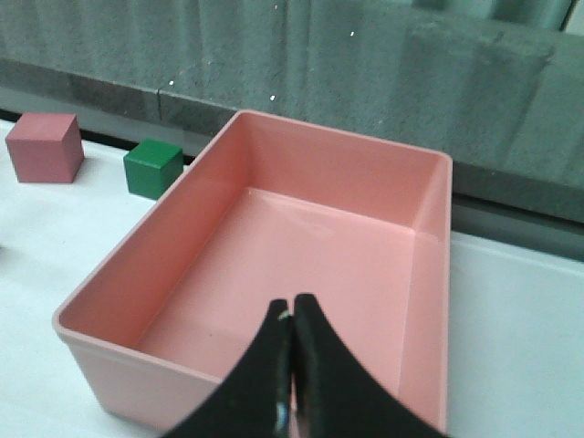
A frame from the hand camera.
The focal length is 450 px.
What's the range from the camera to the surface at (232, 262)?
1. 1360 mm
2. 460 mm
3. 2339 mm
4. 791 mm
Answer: 2.
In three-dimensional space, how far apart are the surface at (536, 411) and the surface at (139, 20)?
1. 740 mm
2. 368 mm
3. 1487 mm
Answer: 1.
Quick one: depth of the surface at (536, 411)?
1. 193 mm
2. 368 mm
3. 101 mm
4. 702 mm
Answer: 2.
